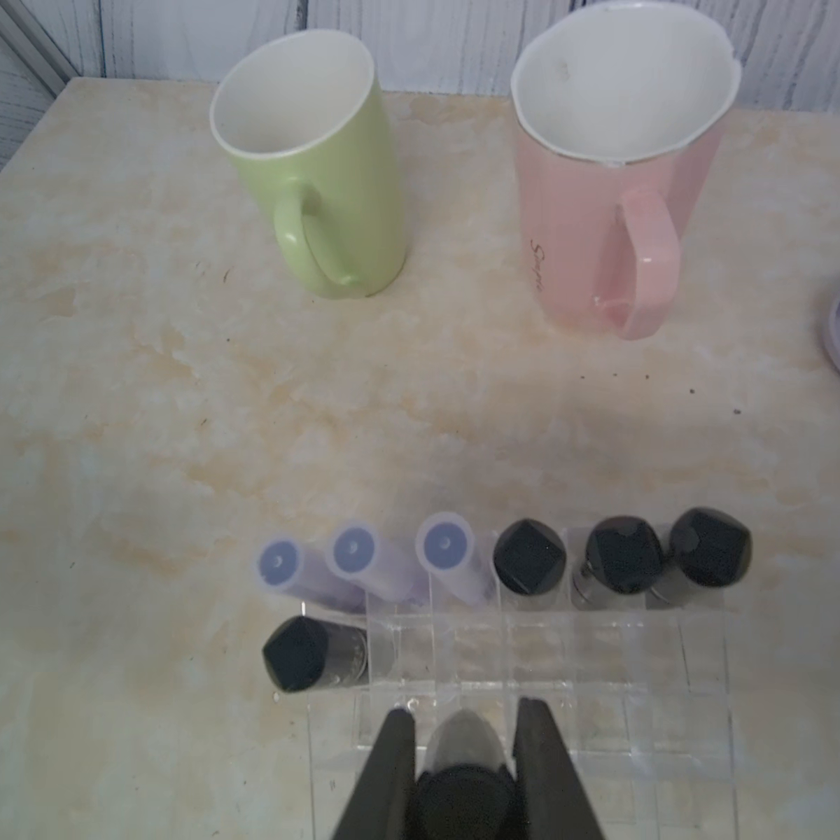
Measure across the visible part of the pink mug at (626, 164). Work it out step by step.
Physical span ≈ 7.3 cm
Edges: (518, 132), (701, 187)
Span in the image = √((701 - 518)² + (187 - 132)²) = 191 px
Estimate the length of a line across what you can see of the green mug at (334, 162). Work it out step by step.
Physical span ≈ 7.2 cm
Edges: (246, 184), (393, 149)
Span in the image = √((393 - 246)² + (184 - 149)²) = 151 px
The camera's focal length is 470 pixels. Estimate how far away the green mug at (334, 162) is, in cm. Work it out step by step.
Distance = focal length · physical span / span in the image = 470 · 7.2 / 151 = 22.4 cm
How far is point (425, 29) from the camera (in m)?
0.338
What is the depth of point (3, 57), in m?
0.421
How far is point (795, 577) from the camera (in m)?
0.205
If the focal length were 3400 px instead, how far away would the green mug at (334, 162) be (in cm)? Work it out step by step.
Distance = focal length · physical span / span in the image = 3400 · 7.2 / 151 = 162.1 cm
